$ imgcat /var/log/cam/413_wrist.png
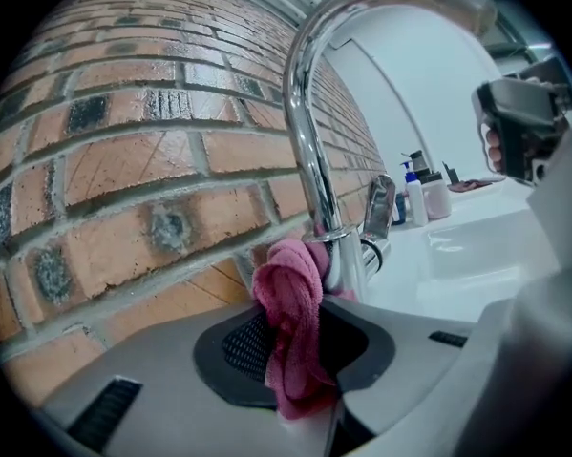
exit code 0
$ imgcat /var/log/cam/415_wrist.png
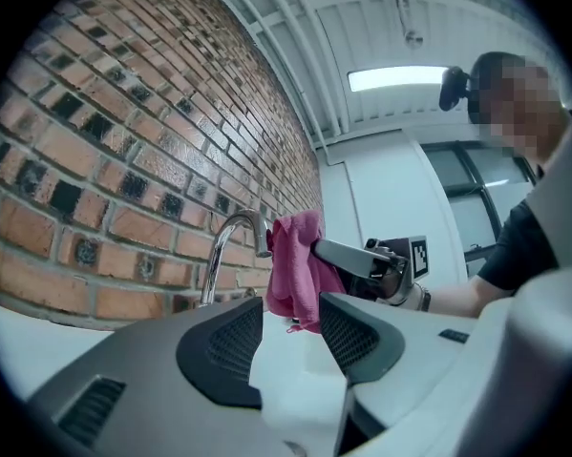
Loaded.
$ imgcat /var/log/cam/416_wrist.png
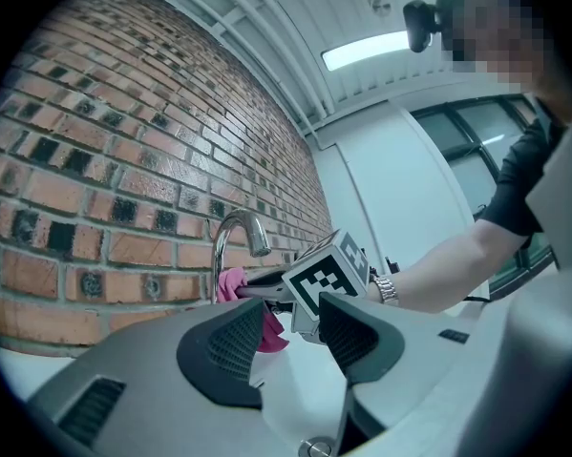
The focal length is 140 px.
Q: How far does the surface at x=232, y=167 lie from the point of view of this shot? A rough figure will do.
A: 17 in.
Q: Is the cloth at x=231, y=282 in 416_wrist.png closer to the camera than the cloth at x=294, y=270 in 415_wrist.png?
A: No.
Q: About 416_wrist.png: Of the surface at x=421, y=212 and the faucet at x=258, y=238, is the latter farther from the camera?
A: No.
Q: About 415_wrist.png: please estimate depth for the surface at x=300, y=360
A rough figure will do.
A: 10 in.
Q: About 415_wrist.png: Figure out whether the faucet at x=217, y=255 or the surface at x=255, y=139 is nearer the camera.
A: The faucet at x=217, y=255.
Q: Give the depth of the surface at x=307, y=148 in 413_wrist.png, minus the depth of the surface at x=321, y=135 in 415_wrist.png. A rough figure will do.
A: -58 in.
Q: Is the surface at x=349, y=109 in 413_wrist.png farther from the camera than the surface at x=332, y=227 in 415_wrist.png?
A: No.
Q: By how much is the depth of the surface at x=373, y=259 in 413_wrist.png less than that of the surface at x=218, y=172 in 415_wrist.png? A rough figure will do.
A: 9 in.
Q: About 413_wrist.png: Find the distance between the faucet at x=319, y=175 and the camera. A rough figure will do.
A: 4 in.
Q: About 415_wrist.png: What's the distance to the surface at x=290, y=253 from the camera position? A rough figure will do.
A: 6 in.
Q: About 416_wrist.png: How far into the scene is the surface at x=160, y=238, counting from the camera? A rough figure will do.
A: 9 in.
